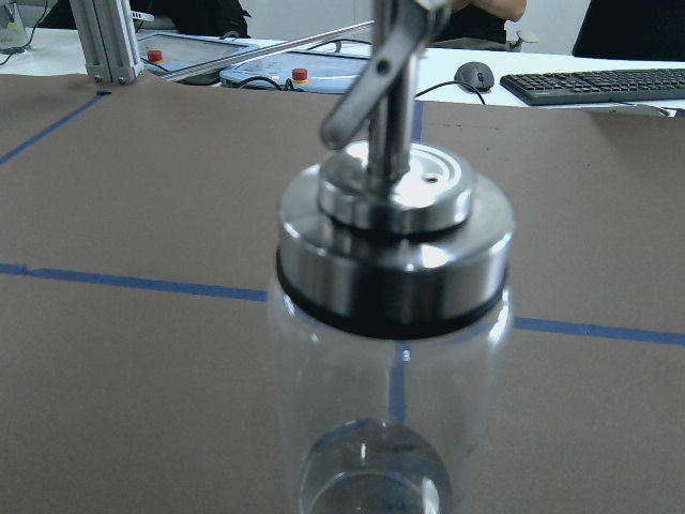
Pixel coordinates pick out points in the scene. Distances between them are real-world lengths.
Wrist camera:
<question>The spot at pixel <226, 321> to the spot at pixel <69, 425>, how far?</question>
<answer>About 0.100 meters.</answer>
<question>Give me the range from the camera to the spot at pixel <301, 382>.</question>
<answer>About 0.120 meters.</answer>
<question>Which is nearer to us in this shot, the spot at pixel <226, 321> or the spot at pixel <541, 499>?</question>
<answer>The spot at pixel <541, 499>.</answer>
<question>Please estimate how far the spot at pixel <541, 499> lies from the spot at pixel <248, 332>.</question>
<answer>About 0.179 meters.</answer>
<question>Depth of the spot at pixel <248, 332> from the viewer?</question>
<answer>About 0.304 meters.</answer>
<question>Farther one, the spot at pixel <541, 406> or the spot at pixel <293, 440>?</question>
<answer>The spot at pixel <541, 406>.</answer>
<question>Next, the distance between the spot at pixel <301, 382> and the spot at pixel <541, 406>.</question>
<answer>About 0.192 meters.</answer>
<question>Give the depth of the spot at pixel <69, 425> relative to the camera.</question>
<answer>About 0.248 meters.</answer>
